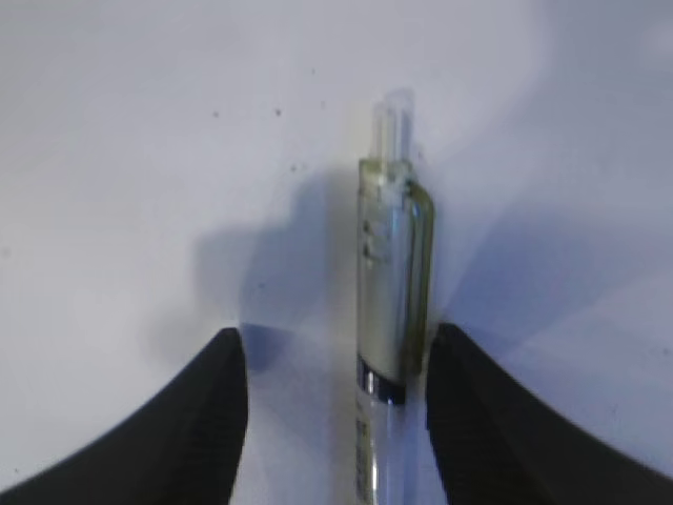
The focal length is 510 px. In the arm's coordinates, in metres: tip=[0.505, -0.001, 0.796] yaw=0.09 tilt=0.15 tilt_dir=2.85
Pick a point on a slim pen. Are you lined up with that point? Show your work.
Slim pen: at (391, 317)
Going straight down, the gripper lands at: (334, 338)
Offset right in the image ~ 0.013 m
Offset up in the image ~ 0.011 m
Image right, in the arm's axes = (cos(yaw), sin(yaw)) = (cos(0.09), sin(0.09)) = (0.996, 0.090)
Image up, in the arm's axes = (-sin(yaw), cos(yaw)) = (-0.090, 0.996)
Move = offset right * image right + offset up * image up = 0.013 * (0.996, 0.090) + 0.011 * (-0.090, 0.996) = (0.012, 0.012) m
New position = tip + move = (0.505, -0.001) + (0.012, 0.012) = (0.517, 0.011) m
Distance to move = sqrt(0.012**2 + 0.012**2) = 0.017 m
Lined up (within 0.02 m)? 0.017 < 0.02, so yes
